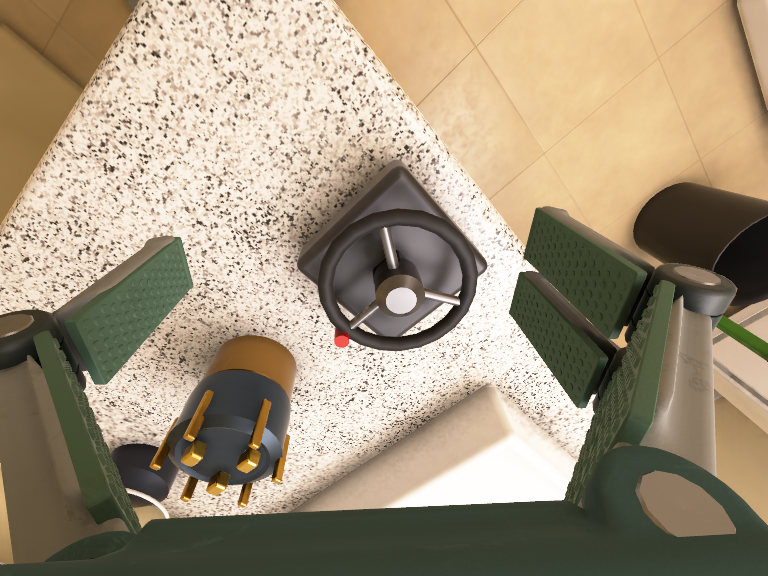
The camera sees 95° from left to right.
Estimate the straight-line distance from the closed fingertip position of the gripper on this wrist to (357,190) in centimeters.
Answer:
14.3

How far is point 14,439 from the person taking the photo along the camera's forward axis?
0.076 m

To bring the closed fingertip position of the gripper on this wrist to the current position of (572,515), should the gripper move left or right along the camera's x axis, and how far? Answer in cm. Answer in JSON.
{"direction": "right", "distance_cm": 3.7}

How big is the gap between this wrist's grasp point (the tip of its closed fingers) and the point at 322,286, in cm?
8.8

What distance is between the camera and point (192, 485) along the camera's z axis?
11.90 inches

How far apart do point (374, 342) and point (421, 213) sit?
11.1 cm

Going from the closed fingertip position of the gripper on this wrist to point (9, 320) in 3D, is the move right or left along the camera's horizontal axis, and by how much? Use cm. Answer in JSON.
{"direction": "left", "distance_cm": 9.5}

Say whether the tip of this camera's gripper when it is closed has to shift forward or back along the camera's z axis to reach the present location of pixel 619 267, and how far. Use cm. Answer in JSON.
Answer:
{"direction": "back", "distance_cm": 6.0}

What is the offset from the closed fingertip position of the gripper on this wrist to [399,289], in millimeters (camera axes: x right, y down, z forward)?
(23, 13, 70)

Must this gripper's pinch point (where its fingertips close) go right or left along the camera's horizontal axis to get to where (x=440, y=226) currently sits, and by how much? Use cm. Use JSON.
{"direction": "right", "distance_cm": 5.0}

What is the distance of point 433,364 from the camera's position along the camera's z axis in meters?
0.402

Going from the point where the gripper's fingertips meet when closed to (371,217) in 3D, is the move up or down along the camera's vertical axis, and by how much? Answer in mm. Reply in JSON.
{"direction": "up", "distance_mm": 35}

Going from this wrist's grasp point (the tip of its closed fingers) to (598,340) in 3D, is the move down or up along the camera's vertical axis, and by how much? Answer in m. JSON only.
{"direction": "down", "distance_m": 0.032}

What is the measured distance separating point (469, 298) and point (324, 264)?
0.368ft

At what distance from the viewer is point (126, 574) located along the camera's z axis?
1.43 inches

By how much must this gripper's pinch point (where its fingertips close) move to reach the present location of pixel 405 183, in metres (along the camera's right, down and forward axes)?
(0.028, -0.064, 0.084)

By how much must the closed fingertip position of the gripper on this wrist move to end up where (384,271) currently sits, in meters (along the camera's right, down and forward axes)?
(0.012, 0.000, 0.083)

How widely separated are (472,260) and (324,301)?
0.113 meters

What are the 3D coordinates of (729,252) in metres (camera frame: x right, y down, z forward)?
(1.216, -0.125, 1.240)

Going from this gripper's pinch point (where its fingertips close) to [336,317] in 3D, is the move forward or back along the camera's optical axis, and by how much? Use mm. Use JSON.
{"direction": "forward", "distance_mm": 96}
